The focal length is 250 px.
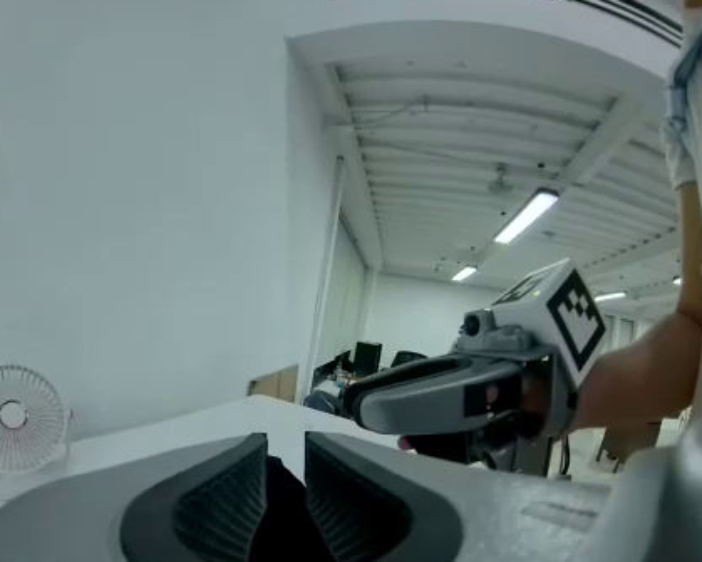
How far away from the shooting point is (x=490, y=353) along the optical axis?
0.577ft

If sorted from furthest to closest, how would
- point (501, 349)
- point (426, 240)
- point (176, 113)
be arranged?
point (426, 240), point (176, 113), point (501, 349)

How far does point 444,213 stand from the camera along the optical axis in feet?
10.783

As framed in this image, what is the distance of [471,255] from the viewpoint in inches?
172.78

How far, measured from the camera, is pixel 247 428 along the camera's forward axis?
1.687 ft

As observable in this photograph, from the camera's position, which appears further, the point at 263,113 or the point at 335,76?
the point at 335,76

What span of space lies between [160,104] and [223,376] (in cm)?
89.6

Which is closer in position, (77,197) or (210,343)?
(77,197)

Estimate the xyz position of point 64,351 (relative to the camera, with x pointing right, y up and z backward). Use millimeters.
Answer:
(-535, -123, -276)

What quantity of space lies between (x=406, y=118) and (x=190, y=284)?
2.019 metres

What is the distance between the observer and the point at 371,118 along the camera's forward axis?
76.31 inches

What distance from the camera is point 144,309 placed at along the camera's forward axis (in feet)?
1.576

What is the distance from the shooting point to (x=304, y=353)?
1.696 metres

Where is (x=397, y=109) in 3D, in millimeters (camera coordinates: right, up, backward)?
(405, 1309, -1823)

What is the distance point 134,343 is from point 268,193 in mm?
831

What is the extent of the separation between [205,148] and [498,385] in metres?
0.871

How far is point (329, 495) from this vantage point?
75 mm

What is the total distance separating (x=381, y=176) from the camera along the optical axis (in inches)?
108.16

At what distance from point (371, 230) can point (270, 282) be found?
2856 millimetres

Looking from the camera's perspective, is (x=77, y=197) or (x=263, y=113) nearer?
(x=77, y=197)

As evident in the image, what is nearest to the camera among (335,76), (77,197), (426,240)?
(77,197)

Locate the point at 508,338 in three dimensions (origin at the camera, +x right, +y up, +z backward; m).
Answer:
(0.108, -0.036, -0.164)

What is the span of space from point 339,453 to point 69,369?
0.581 meters
